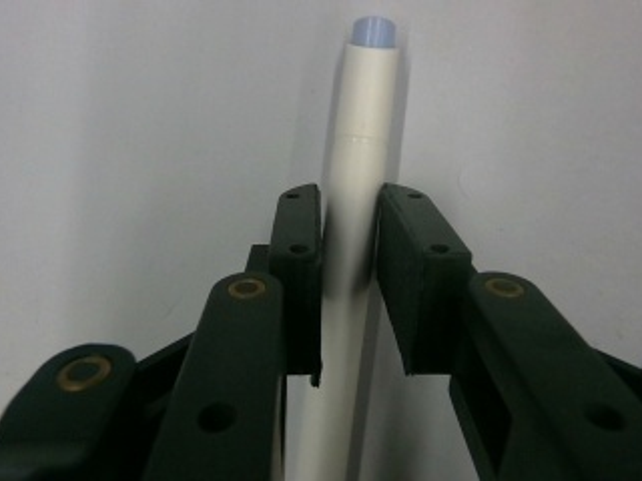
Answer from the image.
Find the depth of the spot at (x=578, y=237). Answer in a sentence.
The depth at the spot at (x=578, y=237) is 10.8 cm.
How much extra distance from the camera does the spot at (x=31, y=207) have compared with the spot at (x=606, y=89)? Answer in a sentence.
The distance from the camera to the spot at (x=31, y=207) exceeds that to the spot at (x=606, y=89) by 2.2 cm.
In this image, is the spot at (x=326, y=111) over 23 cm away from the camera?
no
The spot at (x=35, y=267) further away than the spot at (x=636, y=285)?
yes
